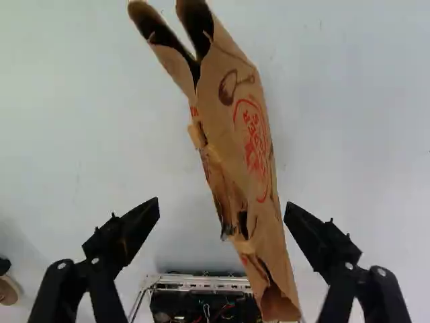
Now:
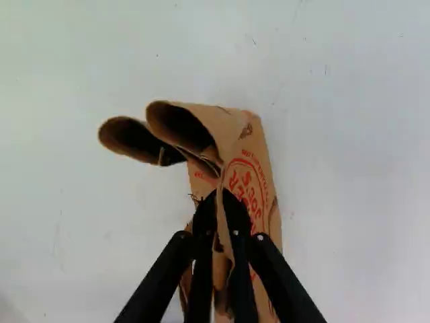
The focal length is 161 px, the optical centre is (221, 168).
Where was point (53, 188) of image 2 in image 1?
[73, 138]
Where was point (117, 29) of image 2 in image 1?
out of view
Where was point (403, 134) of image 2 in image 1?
[388, 86]
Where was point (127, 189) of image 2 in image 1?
[139, 138]
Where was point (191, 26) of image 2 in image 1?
out of view
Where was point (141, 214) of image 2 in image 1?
[152, 161]
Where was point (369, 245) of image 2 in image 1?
[352, 192]
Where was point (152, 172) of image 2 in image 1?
[161, 122]
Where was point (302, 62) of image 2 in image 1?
[297, 13]
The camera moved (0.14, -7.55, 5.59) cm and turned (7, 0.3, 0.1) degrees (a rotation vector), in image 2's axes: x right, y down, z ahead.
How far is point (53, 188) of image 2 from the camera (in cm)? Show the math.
Match in image 1: (73, 138)
Lens distortion: small
With the camera's turn undone = (73, 138) rotated by (-7, -0.3, -0.1) degrees = (74, 158)
Shift in y = 158 − 188 = -30 px
Pixels from centre = 158 − 168 = -10 px
Depth = (focal length × move down − pixels from centre × move ahead) ÷ shift = (161 × (-7.55) − (-10) × 5.59) ÷ (-30) = (-1215.55 − (-55.9)) ÷ (-30) = -1159.65 ÷ (-30) = 38.7 cm
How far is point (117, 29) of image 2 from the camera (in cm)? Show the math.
Match in image 1: out of view, so can't triangulate
Depth by eye ≈ 31.6 cm
